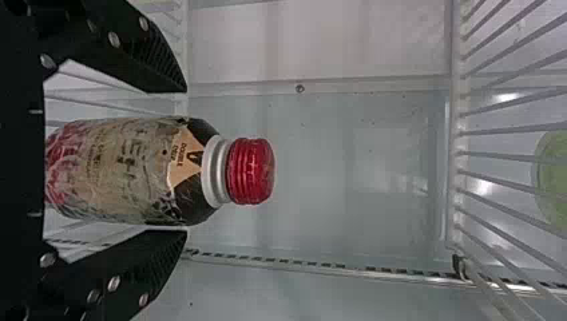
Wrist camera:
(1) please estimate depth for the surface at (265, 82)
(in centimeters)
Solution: 31.5 cm
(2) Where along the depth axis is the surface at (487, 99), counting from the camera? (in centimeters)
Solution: 25.8 cm
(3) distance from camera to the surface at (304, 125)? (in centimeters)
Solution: 31.2 cm
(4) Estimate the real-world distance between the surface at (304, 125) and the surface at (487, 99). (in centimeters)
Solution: 17.1 cm
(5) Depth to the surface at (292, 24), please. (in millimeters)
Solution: 305 mm
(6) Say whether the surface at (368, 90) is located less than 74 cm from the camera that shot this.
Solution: yes
